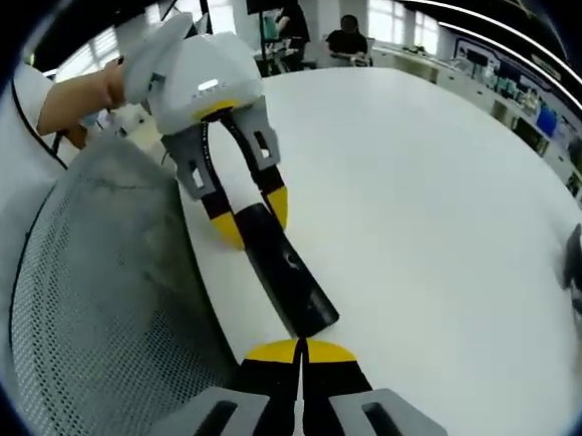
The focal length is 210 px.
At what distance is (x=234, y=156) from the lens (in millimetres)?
331

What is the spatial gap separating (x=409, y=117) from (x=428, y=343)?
0.474 metres

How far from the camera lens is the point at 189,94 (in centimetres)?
8.6

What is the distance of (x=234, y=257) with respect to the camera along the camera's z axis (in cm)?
21.3

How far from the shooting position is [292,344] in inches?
3.68

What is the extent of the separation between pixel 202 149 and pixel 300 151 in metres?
0.189

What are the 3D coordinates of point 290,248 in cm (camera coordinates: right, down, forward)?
(-0.1, 2.9, 20.0)

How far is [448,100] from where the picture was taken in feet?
1.820

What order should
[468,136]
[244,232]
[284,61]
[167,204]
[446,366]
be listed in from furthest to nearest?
[284,61]
[468,136]
[167,204]
[244,232]
[446,366]

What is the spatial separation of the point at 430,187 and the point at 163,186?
400 mm

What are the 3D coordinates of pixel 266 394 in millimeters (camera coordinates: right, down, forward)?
(-9, 57, 51)

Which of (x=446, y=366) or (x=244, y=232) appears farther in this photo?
(x=244, y=232)

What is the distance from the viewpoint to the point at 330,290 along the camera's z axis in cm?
18.1

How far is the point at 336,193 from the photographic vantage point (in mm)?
257

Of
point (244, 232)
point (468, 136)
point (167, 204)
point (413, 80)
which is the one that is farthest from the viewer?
point (413, 80)

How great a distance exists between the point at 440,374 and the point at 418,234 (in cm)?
15.4

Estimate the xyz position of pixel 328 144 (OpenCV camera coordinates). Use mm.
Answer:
(61, -121, 330)

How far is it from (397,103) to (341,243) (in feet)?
1.615

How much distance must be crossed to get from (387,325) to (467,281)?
111mm

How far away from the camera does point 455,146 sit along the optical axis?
0.328m

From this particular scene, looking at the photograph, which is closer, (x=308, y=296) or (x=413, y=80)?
(x=308, y=296)

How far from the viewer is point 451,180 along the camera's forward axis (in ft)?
0.859

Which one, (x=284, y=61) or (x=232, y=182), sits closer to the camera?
(x=232, y=182)
